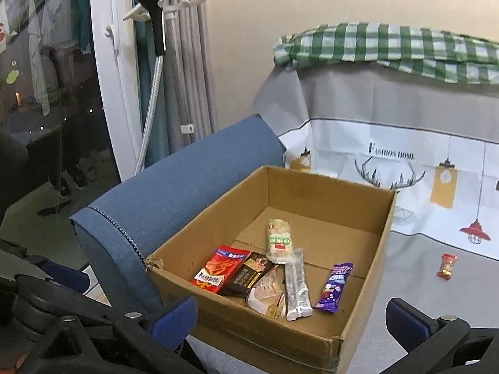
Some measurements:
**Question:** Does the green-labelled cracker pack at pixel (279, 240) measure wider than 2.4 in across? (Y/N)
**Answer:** N.

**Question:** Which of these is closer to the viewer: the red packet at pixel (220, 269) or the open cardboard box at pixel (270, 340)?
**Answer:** The open cardboard box.

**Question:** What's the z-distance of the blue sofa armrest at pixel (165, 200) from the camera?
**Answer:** Roughly 48.2 cm.

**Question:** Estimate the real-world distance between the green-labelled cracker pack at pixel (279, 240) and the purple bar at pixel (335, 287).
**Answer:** Roughly 13.2 cm.

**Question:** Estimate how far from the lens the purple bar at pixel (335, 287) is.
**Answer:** Roughly 44.5 cm.

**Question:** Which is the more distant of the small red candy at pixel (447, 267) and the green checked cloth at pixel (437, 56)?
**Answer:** The green checked cloth.

